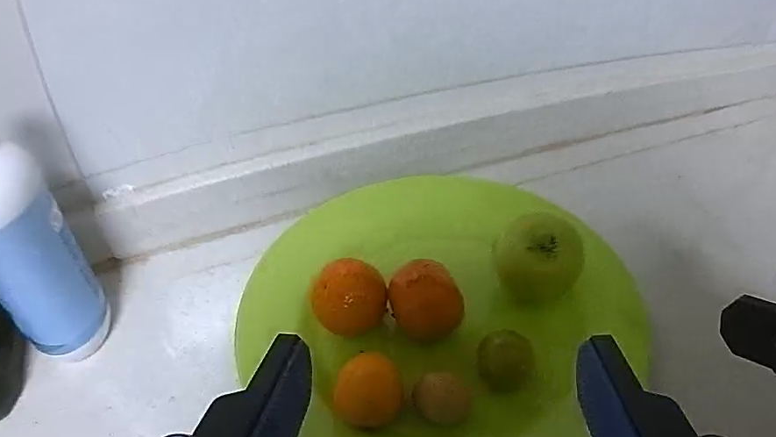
With a close-up lens at one fixed working distance, which of the green apple or the small brownish fruit at (442, 398) would take more scanning to image completely?

the green apple

Which would use up more space in a suitcase: the small brownish fruit at (442, 398) or the green apple?

the green apple

Suppose a haze effect is added that grows stronger toward the top of the picture; which of the small green fruit at (504, 358) or the green apple looks hazier?

the green apple

Facing the camera, which way do I nudge the white pump bottle at (10, 225) so it gets nearer the small brownish fruit at (442, 398), my right or left?

left

If a gradient fades the image to black at its top edge, which of the small green fruit at (504, 358) or the green apple would be dimmed more?

the green apple

With the origin at the green apple and x increasing to the right in the image, is the white pump bottle at (10, 225)'s x coordinate negative or positive?

negative

